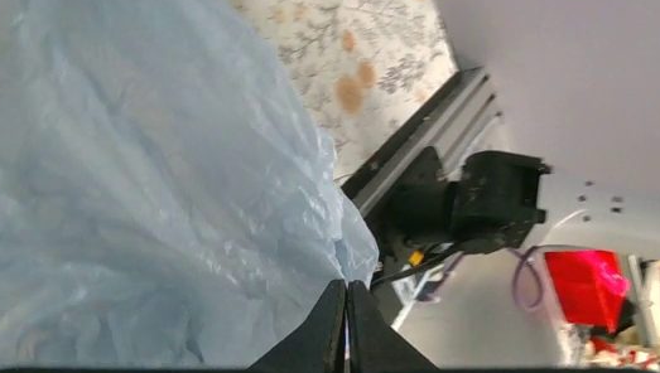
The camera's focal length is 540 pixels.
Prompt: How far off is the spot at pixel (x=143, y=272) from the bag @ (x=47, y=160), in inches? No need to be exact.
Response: Just about 3 inches.

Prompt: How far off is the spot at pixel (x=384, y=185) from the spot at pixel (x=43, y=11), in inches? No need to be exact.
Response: Just about 13 inches.

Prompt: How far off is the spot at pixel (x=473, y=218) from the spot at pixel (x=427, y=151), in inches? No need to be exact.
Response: Just about 6 inches.

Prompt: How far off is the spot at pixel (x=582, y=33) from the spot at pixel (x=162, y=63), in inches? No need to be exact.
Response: Just about 23 inches.

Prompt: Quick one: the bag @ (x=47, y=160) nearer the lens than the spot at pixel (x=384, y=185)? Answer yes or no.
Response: Yes.

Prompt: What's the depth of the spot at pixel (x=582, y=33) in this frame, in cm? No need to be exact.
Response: Close to 68 centimeters.

